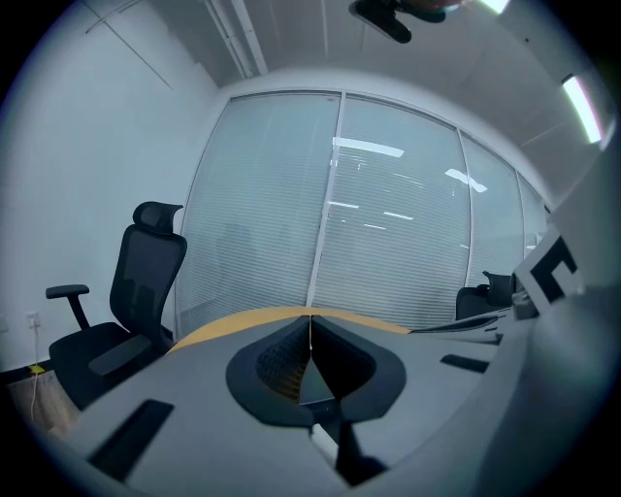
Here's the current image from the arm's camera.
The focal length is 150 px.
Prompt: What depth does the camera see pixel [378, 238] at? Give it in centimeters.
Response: 80.7 centimeters

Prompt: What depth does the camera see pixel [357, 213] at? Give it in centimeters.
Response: 82.3 centimeters

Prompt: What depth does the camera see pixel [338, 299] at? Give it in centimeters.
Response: 81.8 centimeters

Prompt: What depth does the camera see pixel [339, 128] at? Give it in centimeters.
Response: 84.7 centimeters

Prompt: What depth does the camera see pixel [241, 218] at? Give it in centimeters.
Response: 89.6 centimeters

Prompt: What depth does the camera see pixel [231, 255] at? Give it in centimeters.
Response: 89.5 centimeters

